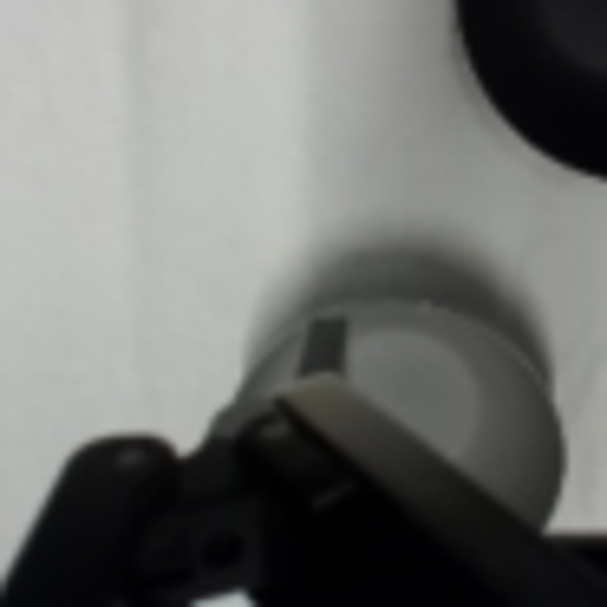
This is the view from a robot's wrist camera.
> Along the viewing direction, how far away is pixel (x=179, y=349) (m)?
About 0.486 m
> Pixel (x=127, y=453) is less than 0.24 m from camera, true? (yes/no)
Yes
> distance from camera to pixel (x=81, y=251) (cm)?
About 47.6 cm
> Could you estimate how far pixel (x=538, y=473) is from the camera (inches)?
About 16.7 in
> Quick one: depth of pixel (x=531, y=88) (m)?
About 0.373 m
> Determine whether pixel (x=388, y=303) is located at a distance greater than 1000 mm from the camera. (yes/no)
No
